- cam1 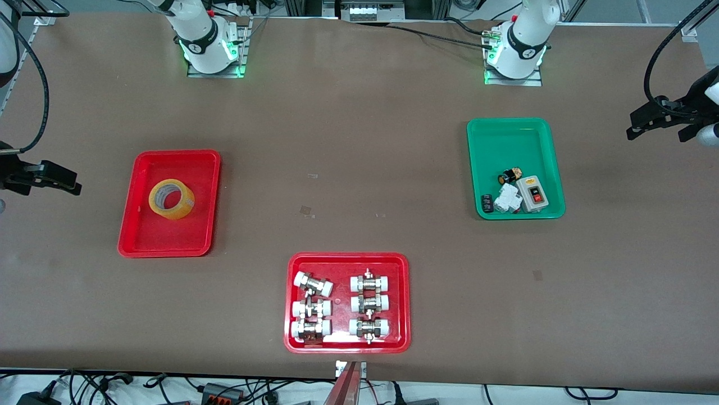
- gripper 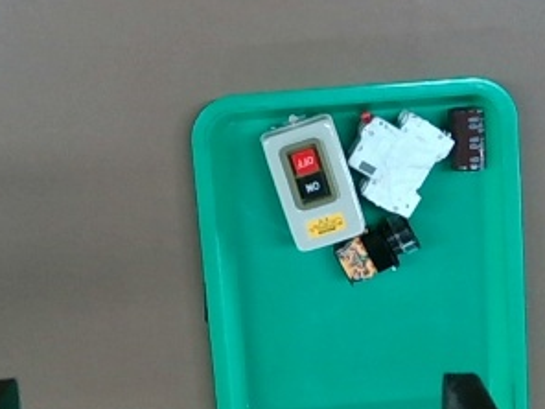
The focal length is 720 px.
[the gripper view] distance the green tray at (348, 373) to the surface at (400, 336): 57 mm.
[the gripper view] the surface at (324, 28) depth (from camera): 578 mm.
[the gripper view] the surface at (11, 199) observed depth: 617 mm.
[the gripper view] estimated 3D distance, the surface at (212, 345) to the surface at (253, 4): 289 mm.
